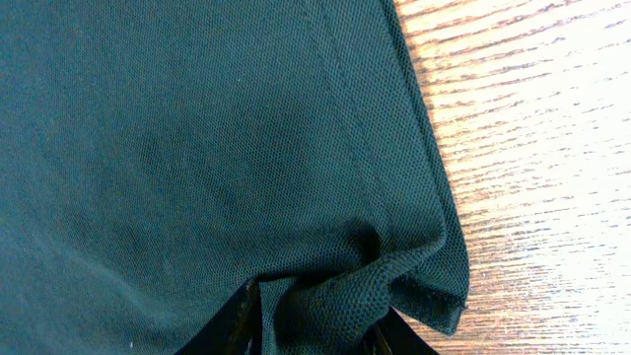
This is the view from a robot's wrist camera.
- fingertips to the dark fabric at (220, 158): left by 1.2 in / up by 1.3 in / forward by 1.1 in
